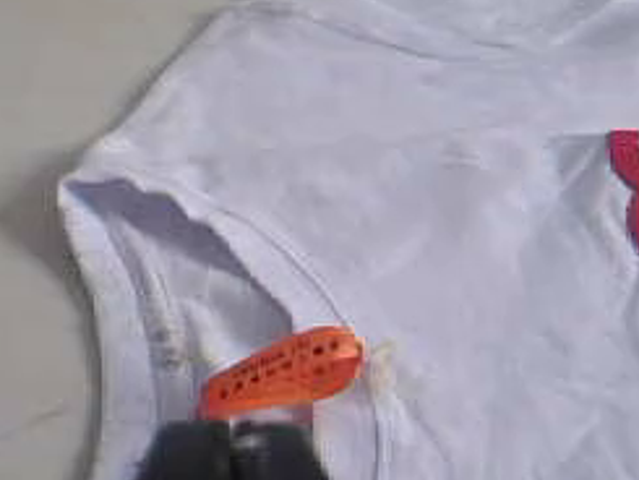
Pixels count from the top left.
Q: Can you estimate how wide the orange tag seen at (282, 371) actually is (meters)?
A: 0.018 meters
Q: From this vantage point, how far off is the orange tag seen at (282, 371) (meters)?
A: 0.355 meters
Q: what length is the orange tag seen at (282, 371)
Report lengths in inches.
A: 1.9 inches
